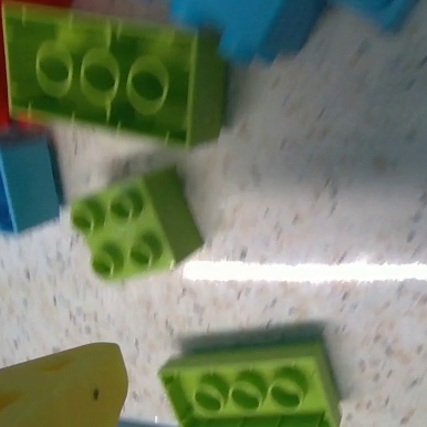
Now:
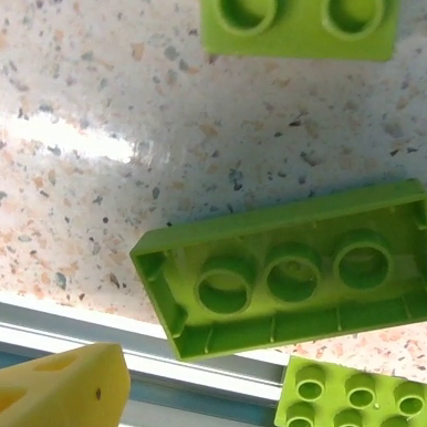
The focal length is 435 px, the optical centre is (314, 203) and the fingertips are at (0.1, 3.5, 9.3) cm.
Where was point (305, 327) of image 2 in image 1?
[256, 425]
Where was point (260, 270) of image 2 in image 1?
[229, 389]
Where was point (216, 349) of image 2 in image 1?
out of view
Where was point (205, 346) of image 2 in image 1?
out of view
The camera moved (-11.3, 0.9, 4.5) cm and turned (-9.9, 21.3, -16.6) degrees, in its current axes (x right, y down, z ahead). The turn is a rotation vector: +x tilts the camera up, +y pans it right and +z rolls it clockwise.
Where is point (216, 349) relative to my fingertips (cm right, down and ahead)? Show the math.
Match in image 1: out of view, so can't triangulate
Estimated depth ≈ 10.9 cm
Right of the camera = (x − centre x) × depth ÷ focal length = (216 − 314) × 10.9 ÷ 435 = -2.5 cm
Down from the camera = (y − centre y) × depth ÷ focal length = (349 − 203) × 10.9 ÷ 435 = 3.7 cm
From the fingertips = (right, down, depth) − fingertips = (-2.5, 3.7, 10.9) − (0.1, 3.5, 9.3) = (-2.6, 0.2, 1.6) cm
Between the fingers? maybe
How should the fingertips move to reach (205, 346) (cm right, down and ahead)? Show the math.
Match in image 1: out of view, so can't triangulate
Estimated depth ≈ 10.9 cm
Right of the camera = (x − centre x) × depth ÷ focal length = (205 − 314) × 10.9 ÷ 435 = -2.7 cm
Down from the camera = (y − centre y) × depth ÷ focal length = (346 − 203) × 10.9 ÷ 435 = 3.6 cm
From the fingertips = (right, down, depth) − fingertips = (-2.7, 3.6, 10.9) − (0.1, 3.5, 9.3) = (-2.8, 0.1, 1.6) cm
Between the fingers? maybe
